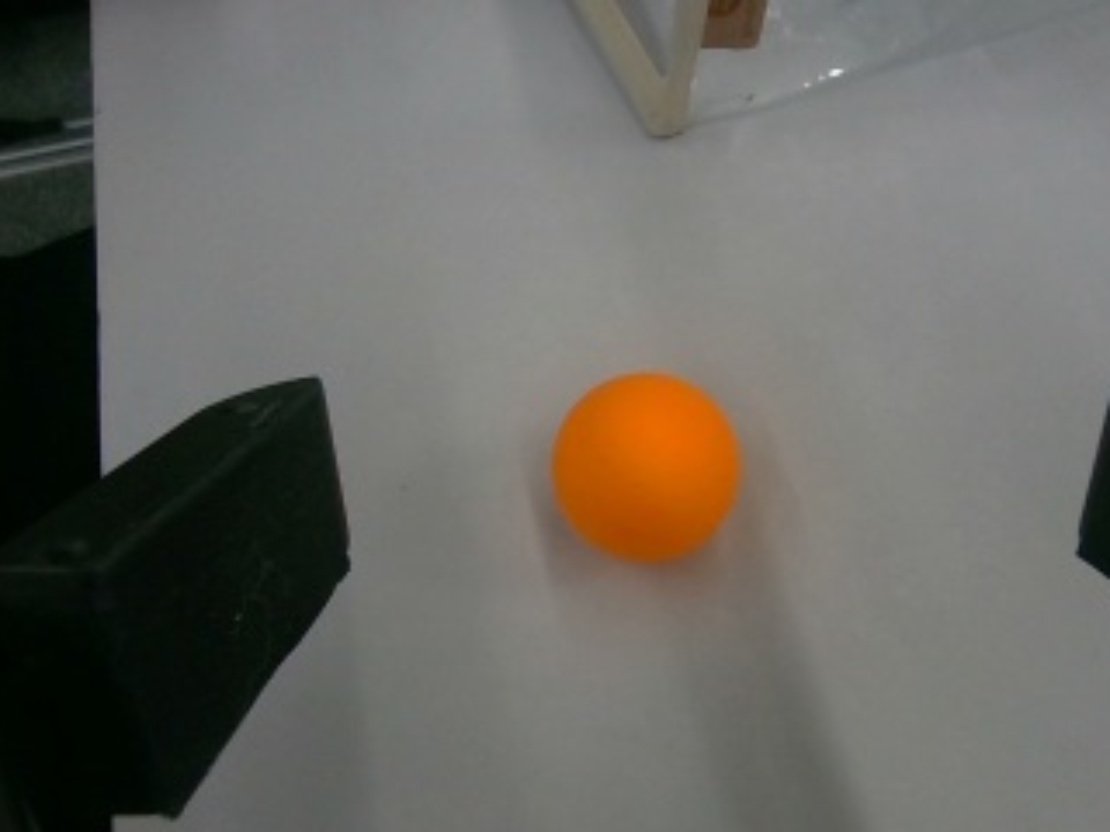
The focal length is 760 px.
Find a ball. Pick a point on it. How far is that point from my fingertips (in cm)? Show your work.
Where the fingertips would meet: at (717, 459), depth ≈ 11.2 cm
Ball: at (646, 466), depth ≈ 15.0 cm
Forward = object depth - fingertip depth = 15.0 - 11.2 = 3.8 cm
Right of the fingertips ≈ -1.1 cm
Down from the fingertips ≈ 0.4 cm
Total distance = sqrt(forward^2 + right^2 + down^2) = sqrt(3.8^2 + (-1.1)^2 + 0.4^2) = 4.0 cm
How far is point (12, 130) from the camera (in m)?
1.04
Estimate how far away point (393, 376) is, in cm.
19.5
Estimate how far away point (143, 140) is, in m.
0.23
